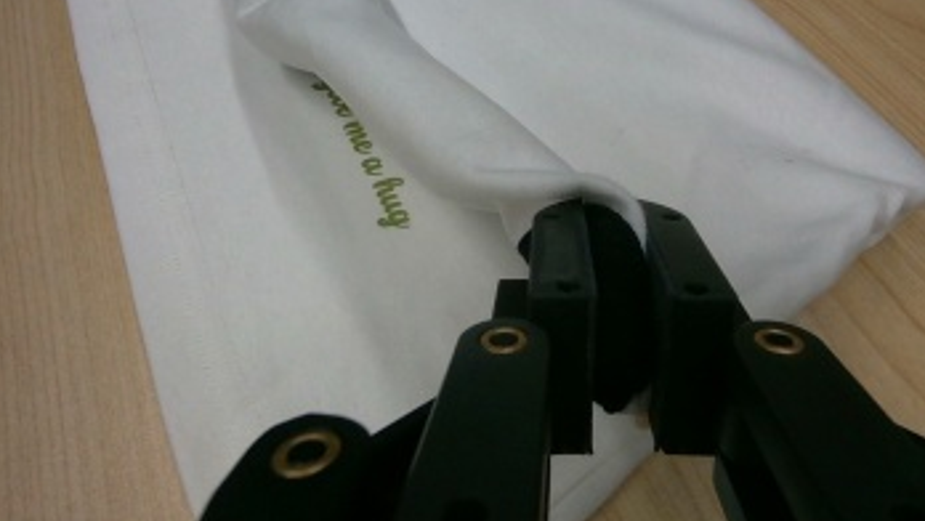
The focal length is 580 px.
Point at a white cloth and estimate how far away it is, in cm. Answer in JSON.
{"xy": [314, 267], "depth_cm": 15.8}
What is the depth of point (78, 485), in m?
0.130
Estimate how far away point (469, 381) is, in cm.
6.4
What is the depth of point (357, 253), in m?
0.160
